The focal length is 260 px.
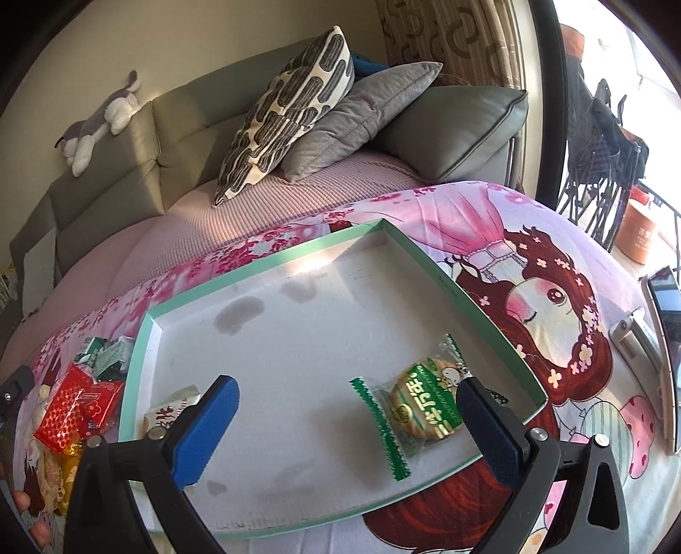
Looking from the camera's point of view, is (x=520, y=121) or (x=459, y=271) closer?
(x=459, y=271)

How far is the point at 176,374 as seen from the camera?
0.206m

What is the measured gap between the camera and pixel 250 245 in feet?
1.106

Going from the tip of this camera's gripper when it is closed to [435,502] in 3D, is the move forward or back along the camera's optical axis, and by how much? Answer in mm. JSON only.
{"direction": "back", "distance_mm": 20}

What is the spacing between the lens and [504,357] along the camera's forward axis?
14.4 cm

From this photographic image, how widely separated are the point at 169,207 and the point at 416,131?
90.0 centimetres

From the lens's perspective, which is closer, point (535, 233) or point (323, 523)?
point (323, 523)

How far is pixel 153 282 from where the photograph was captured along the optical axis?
34.2 centimetres

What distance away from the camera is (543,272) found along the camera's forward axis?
20.6cm

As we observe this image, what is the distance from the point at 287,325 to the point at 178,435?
16.4cm

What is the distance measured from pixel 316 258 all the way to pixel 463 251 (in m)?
0.157

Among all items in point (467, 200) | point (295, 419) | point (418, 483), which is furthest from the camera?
point (467, 200)

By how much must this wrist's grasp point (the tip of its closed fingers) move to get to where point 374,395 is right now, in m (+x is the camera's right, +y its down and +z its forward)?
(0.017, 0.022, 0.027)

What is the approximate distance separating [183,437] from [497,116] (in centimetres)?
57.6

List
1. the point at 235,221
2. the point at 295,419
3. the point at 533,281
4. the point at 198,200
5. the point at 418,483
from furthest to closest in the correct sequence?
the point at 198,200 → the point at 235,221 → the point at 533,281 → the point at 295,419 → the point at 418,483

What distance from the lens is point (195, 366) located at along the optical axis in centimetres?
21.0

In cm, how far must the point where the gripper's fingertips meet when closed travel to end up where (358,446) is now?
5.5

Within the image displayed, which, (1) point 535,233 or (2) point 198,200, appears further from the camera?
(2) point 198,200

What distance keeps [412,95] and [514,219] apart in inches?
13.74

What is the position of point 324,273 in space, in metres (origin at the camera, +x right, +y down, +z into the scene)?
(-0.021, -0.028, 0.266)

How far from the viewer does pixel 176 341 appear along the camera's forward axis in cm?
23.7

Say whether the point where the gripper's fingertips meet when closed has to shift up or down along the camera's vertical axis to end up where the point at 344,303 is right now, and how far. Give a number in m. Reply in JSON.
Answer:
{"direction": "up", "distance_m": 0.034}

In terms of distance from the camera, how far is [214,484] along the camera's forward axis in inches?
5.18

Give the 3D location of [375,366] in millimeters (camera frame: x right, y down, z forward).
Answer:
(22, 46, 182)

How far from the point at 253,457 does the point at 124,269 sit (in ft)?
1.811

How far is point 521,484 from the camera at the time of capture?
0.043m

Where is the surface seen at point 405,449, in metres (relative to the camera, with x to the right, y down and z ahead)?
(0.034, 0.085, 0.130)
